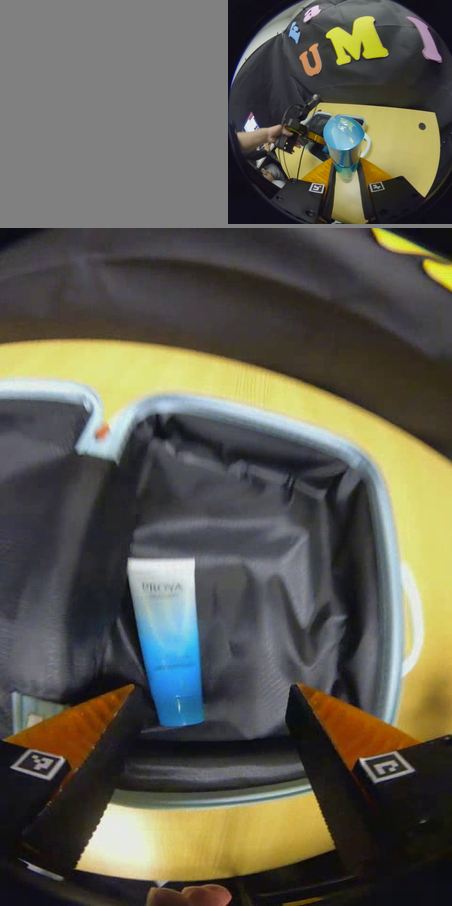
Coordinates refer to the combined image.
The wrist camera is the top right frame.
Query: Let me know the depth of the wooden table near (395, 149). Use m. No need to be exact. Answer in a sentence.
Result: The distance from the camera to the wooden table near (395, 149) is 0.40 m.
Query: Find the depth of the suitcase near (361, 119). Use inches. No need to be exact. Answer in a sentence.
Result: Relative to the camera, the suitcase near (361, 119) sits at a depth of 22 in.
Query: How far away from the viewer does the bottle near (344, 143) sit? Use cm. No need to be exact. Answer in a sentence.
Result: Relative to the camera, the bottle near (344, 143) sits at a depth of 7 cm.
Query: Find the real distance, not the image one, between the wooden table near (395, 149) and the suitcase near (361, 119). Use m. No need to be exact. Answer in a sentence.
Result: The vector from the wooden table near (395, 149) to the suitcase near (361, 119) has a length of 0.26 m.
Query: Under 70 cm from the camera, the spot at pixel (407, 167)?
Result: Yes
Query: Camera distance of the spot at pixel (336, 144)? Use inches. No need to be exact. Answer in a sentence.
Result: Measured from the camera, the spot at pixel (336, 144) is 3 in away.
